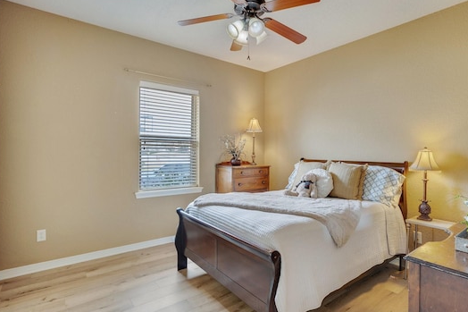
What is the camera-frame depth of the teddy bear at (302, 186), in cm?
295.1
